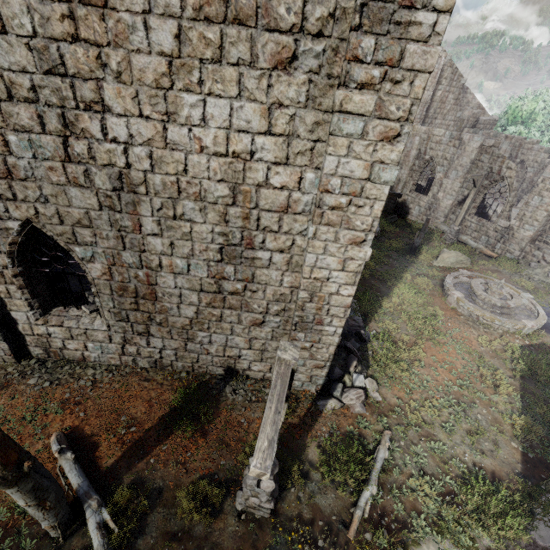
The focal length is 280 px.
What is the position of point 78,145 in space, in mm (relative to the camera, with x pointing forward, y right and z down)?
(5270, -3763, -2478)

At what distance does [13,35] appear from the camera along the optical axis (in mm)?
4363

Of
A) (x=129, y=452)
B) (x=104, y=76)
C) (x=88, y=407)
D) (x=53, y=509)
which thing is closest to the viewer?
(x=104, y=76)

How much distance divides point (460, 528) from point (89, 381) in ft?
33.0

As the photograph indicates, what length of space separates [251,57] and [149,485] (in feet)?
28.6

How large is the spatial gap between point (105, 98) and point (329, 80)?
3871 millimetres

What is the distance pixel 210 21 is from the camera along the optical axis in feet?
13.6

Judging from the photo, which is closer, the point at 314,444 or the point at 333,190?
the point at 333,190

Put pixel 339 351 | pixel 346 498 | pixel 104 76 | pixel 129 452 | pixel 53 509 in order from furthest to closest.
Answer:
1. pixel 339 351
2. pixel 129 452
3. pixel 346 498
4. pixel 53 509
5. pixel 104 76

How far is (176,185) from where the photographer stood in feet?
18.4

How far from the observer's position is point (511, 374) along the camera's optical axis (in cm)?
970

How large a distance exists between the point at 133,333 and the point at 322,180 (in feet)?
22.1

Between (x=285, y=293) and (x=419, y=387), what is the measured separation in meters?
5.76

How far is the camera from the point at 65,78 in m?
4.66

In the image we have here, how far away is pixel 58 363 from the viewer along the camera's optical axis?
8688 mm

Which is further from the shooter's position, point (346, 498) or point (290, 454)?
point (290, 454)

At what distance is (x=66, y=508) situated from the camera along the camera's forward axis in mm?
5363

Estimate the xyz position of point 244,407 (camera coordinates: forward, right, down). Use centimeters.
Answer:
(787, -87, 380)

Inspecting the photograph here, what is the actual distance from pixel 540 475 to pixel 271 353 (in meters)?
7.55

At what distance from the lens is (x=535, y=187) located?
1622 centimetres

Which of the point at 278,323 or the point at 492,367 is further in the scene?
the point at 492,367

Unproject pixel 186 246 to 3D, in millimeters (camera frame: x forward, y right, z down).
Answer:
(6355, -2056, -665)

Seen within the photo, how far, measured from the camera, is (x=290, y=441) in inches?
277
